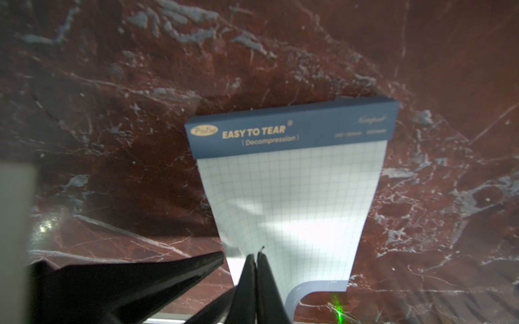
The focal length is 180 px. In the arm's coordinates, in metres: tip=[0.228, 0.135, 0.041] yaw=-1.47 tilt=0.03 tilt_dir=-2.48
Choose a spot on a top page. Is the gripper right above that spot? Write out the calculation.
Top page: pixel (292, 202)
Where the gripper would land: (255, 216)
Gap right in the image ≈ 0.023 m
Gap up in the image ≈ 0.013 m
Image right, in the arm's axes = (cos(yaw), sin(yaw)) = (cos(-1.47), sin(-1.47)) = (0.101, -0.995)
Image up, in the arm's axes = (-sin(yaw), cos(yaw)) = (0.995, 0.101)
Move = gap right * image right + gap up * image up = 0.023 * (0.101, -0.995) + 0.013 * (0.995, 0.101) = (0.015, -0.022) m
Goal = tip + move = (0.228, 0.135) + (0.015, -0.022) = (0.243, 0.113) m
Length of the move = sqrt(0.015^2 + (-0.022)^2) = 0.027 m
Lined up (within 0.02 m)? 0.027 >= 0.02, so no
